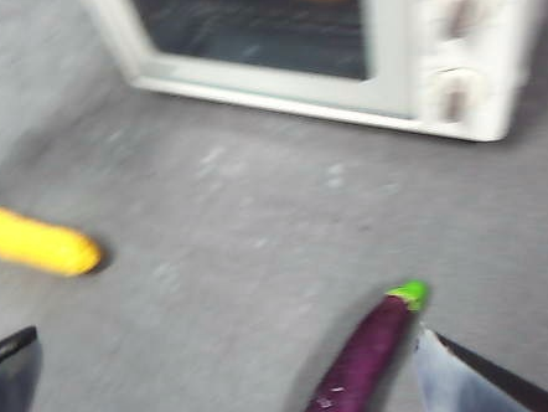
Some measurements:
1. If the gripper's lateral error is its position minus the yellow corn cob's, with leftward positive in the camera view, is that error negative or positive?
negative
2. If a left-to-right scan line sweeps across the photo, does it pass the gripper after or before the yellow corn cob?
after
